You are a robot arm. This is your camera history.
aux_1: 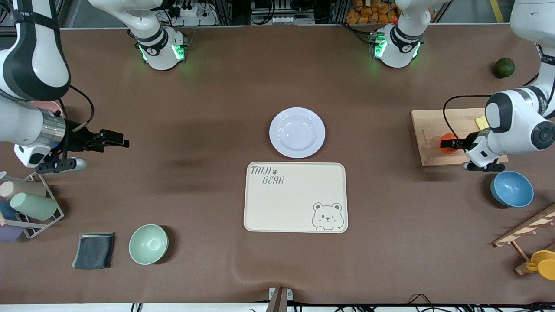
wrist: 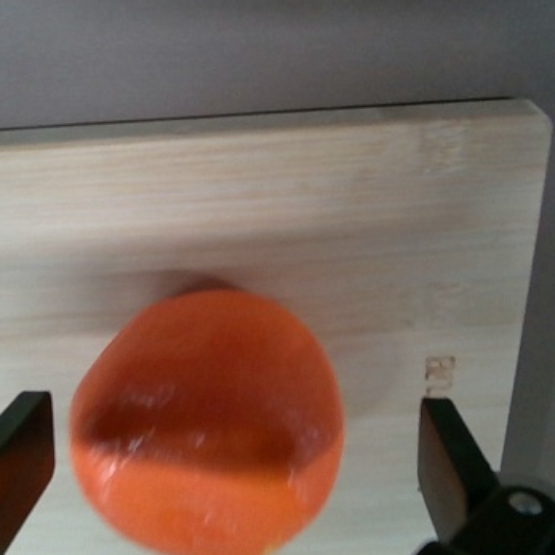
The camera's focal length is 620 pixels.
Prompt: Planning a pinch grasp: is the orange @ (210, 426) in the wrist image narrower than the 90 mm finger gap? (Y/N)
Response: Y

